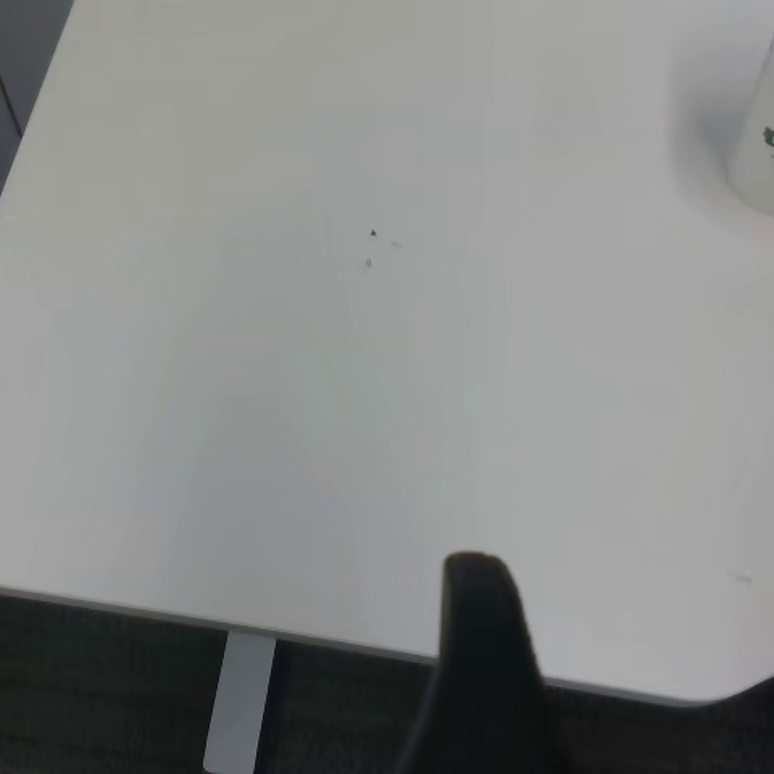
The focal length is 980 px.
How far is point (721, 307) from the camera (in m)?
0.549
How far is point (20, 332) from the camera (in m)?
0.539
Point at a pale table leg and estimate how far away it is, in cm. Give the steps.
Pixel: (233, 745)
Edge pixels: (215, 701), (264, 709)
Size in pixels = √((264 − 215)² + (709 − 701)²) = 50 px
Real size ≈ 6.0 cm
Distance from the camera = focal length × real size ÷ size in pixels = 980 × 6.0 ÷ 50 = 117.6 cm
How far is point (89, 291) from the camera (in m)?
0.552
